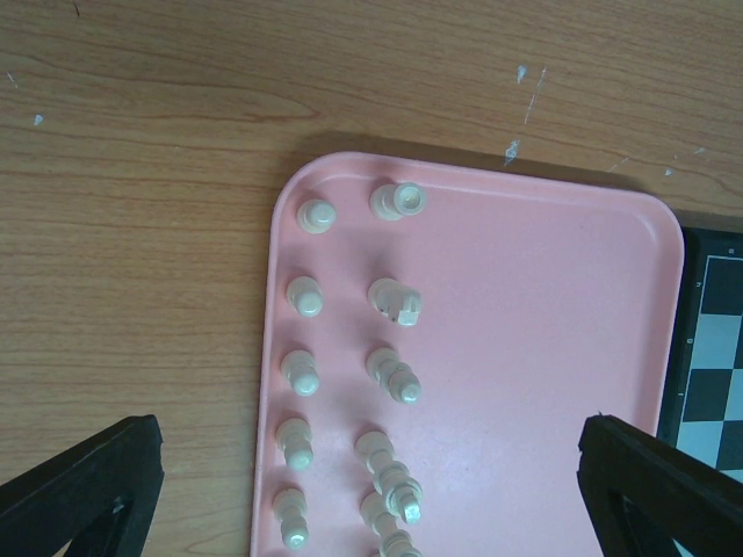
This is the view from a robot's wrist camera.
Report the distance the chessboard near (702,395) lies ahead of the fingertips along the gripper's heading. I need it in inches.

approximately 5.4 in

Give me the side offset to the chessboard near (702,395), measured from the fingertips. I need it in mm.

192 mm right

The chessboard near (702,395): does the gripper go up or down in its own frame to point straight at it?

down

